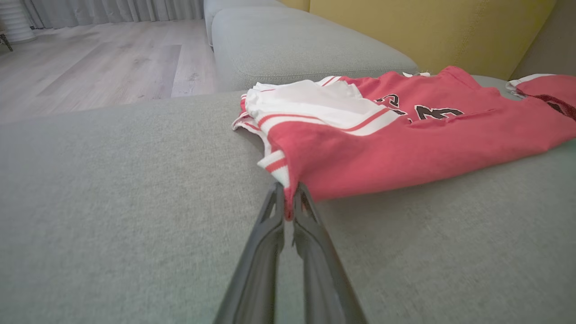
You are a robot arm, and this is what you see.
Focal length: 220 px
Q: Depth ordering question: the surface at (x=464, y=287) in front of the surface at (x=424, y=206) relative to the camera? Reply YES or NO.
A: YES
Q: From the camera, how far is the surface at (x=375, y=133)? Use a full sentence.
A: In camera coordinates, the surface at (x=375, y=133) has a depth of 186 mm.
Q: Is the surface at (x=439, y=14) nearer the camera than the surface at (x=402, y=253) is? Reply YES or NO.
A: NO
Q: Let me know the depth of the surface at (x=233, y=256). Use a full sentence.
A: The camera sees the surface at (x=233, y=256) at a depth of 135 mm.
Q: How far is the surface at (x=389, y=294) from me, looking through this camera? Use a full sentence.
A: The estimated depth of the surface at (x=389, y=294) from the camera is 124 mm.
